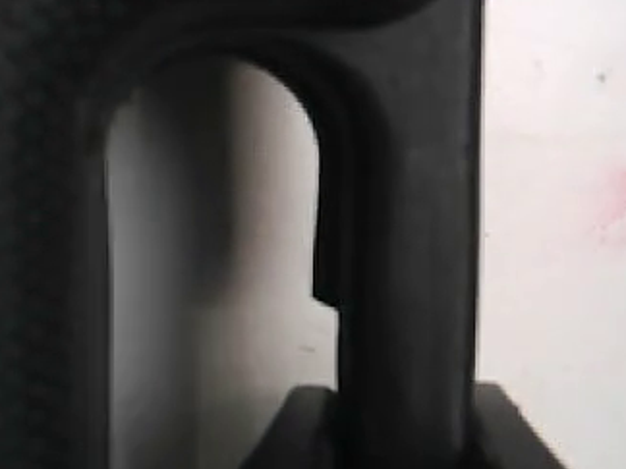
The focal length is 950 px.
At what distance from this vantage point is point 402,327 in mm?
93

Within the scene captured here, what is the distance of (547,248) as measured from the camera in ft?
0.491

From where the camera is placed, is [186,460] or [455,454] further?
[186,460]

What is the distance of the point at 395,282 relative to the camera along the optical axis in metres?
0.092

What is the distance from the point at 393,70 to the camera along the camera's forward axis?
3.44 inches

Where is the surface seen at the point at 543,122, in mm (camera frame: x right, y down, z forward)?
(36, -18, 147)

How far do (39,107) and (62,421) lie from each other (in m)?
0.023

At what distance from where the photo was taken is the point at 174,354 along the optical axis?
0.136 metres

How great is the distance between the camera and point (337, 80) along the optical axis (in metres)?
0.089

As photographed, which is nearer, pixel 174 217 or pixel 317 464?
pixel 317 464

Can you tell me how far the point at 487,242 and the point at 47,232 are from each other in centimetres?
8.9

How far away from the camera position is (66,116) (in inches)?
2.80

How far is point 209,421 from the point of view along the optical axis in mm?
139

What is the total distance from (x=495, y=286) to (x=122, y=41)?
89mm

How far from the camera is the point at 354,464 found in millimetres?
95

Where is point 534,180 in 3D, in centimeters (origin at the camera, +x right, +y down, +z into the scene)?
(3.5, -0.9, 14.8)

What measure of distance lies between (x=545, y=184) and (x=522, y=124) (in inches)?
0.41

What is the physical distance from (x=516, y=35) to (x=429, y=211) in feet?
0.208

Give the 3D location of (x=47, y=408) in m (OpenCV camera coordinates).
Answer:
(-0.019, 0.013, 0.072)
